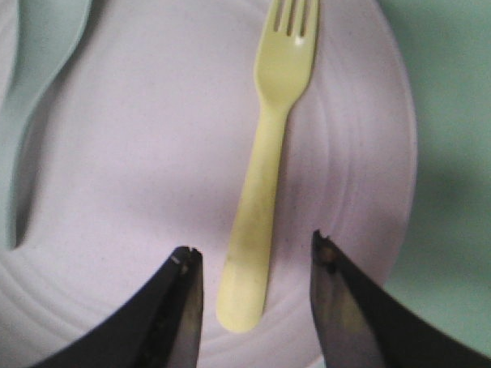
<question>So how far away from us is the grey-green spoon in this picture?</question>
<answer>about 172 mm</answer>
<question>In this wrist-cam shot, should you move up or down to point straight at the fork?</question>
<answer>up</answer>
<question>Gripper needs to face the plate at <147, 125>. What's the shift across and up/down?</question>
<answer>left: 50 mm, up: 22 mm</answer>
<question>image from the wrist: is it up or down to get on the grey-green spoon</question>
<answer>up</answer>
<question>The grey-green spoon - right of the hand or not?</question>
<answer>no</answer>
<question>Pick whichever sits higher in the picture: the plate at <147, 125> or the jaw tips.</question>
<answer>the plate at <147, 125></answer>
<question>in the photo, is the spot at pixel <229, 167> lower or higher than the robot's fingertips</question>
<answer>higher</answer>
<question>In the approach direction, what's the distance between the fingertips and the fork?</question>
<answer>about 84 mm</answer>
